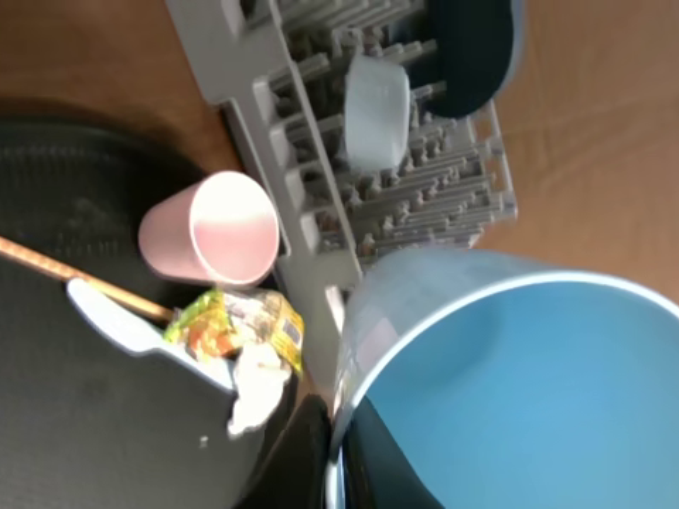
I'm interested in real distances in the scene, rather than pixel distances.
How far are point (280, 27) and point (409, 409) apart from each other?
0.306 meters

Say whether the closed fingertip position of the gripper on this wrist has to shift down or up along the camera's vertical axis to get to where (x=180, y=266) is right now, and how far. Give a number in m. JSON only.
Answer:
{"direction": "up", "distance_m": 0.026}

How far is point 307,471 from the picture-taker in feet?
0.214

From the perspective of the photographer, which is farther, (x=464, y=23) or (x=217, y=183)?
(x=464, y=23)

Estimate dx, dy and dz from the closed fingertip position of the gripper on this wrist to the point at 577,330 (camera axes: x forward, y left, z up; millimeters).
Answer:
(33, -68, 13)

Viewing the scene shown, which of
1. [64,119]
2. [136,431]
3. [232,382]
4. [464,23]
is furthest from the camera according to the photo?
[464,23]

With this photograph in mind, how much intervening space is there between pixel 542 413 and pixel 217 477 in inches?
12.59

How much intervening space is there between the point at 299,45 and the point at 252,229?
264 millimetres

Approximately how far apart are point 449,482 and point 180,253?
0.230 meters

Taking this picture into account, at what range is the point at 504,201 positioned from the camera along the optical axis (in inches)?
31.38

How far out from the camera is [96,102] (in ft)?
1.088

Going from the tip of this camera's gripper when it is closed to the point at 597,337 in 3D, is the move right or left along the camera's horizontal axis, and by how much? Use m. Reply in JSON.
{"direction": "right", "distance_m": 0.071}

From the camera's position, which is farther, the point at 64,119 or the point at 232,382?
the point at 232,382

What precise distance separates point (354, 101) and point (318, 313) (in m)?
0.199

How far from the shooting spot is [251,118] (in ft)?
1.280

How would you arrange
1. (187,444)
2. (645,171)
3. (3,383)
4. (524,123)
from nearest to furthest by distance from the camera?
(3,383), (187,444), (645,171), (524,123)

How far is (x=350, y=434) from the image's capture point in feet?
0.257

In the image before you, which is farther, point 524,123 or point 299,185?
point 524,123

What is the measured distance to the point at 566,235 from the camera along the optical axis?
79.5 centimetres

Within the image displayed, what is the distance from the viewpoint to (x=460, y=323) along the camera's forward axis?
0.516 ft

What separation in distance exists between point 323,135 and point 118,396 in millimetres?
287

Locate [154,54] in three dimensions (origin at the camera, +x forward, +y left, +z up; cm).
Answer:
(37.3, 15.1, 16.4)

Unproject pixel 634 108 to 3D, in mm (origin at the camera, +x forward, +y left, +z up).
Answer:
(679, -437, 217)

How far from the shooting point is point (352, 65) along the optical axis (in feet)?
1.382

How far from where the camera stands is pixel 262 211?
1.114 feet

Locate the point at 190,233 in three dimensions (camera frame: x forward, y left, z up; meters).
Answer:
(0.285, 0.093, 0.013)

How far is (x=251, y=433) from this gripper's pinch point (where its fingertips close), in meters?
0.348
